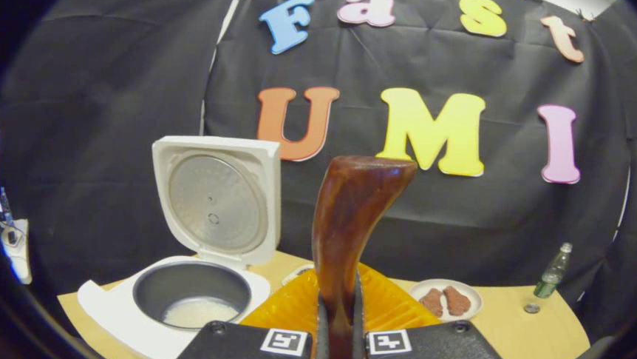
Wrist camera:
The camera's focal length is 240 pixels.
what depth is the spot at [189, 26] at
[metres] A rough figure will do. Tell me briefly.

Measured from the camera, the spot at [189, 26] is 0.71 metres away.

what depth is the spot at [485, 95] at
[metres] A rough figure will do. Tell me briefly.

Measured from the camera, the spot at [485, 95] is 0.60 metres away.

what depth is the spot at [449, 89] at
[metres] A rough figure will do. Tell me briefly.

Measured from the camera, the spot at [449, 89] is 0.64 metres away.

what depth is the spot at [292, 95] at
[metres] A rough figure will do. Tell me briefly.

Measured from the camera, the spot at [292, 95] is 0.82 metres away.

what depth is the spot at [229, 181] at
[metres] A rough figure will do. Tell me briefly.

Measured from the camera, the spot at [229, 181] is 0.32 metres away.

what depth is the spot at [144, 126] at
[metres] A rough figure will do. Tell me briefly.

Measured from the camera, the spot at [144, 126] is 0.70 metres away.

